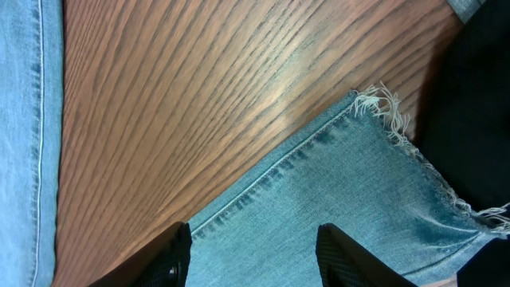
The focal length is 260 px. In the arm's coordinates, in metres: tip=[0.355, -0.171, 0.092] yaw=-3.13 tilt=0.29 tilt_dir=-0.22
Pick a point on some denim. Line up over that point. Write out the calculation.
Denim: at (30, 17)
Going straight down, the gripper lands at: (292, 144)
Offset right in the picture ≈ -0.226 m
Offset up in the picture ≈ 0.088 m
Picture right, in the arm's axes = (cos(yaw), sin(yaw)) = (cos(-3.13), sin(-3.13)) = (-1.000, -0.012)
Picture up, in the arm's axes = (-sin(yaw), cos(yaw)) = (0.012, -1.000)
Move = offset right × picture right + offset up × picture up = -0.226 × (-1.000, -0.012) + 0.088 × (0.012, -1.000) = (0.227, -0.085) m
New position = tip + move = (0.355, -0.171) + (0.227, -0.085) = (0.582, -0.256) m
Distance to move = √(0.227² + (-0.085)²) = 0.242 m
Lined up already (within 0.02 m)? 0.242 ≥ 0.02, so no
